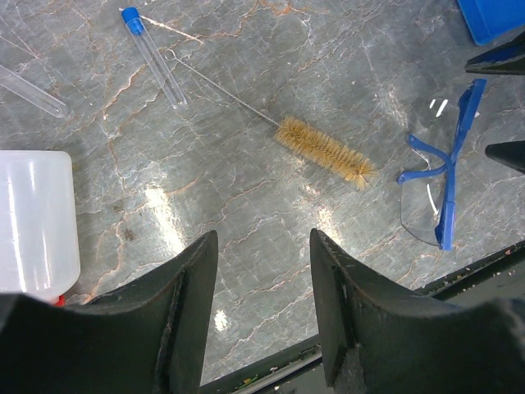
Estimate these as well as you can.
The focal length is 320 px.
[request] If the tan-bristled tube brush near (305, 139) is dragged toward the white bottle near (38, 238), which side of the tan-bristled tube brush near (305, 139) trails, right or left?
[reply] right
[request] If this image had been mistakenly mirrored left-to-right, on which side of the tan-bristled tube brush near (305, 139) would the white bottle near (38, 238) appear, right or left?
[reply] right
[request] With y measured upward from the image's bottom edge, which of the white bottle near (38, 238) or the tan-bristled tube brush near (305, 139) comes first when sorting by y descending?
[reply] the tan-bristled tube brush
